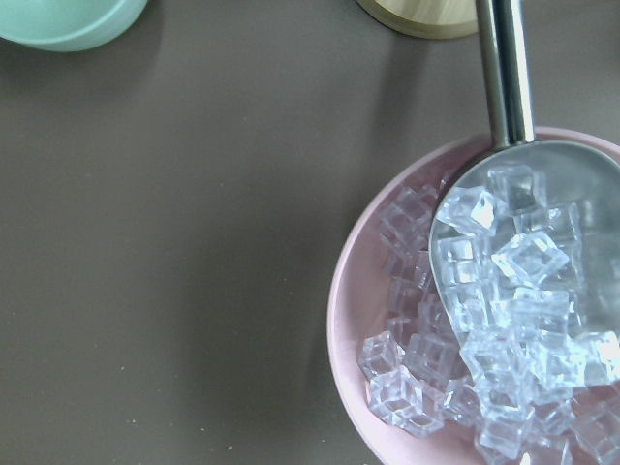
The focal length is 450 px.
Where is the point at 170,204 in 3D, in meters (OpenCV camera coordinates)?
(-0.104, -0.019, 0.330)

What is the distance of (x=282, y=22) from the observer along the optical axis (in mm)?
328

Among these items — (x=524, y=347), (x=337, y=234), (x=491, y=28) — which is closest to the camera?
(x=491, y=28)

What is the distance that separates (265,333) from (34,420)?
18.7cm

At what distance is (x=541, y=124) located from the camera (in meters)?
0.319

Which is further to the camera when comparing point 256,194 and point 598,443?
point 256,194

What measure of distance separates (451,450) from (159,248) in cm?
23.8

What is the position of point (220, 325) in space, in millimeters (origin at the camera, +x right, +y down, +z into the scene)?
(-67, 70, 328)

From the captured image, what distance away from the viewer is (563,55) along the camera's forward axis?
0.319m

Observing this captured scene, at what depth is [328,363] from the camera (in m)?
0.325

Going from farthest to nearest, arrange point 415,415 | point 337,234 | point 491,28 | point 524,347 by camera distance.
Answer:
1. point 337,234
2. point 415,415
3. point 524,347
4. point 491,28

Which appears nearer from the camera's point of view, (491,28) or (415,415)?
(491,28)

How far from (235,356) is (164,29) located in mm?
247

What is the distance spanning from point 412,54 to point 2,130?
310 millimetres

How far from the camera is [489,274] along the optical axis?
0.760 ft

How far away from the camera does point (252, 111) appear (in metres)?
0.328

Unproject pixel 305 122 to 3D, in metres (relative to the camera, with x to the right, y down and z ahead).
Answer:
(-0.004, -0.079, 0.326)

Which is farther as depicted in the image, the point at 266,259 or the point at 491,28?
the point at 266,259

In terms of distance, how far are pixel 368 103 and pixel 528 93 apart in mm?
136

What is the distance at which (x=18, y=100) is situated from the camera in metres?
0.336

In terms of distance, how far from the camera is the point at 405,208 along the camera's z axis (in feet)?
0.847

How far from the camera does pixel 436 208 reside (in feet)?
0.752

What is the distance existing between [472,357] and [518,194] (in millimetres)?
88
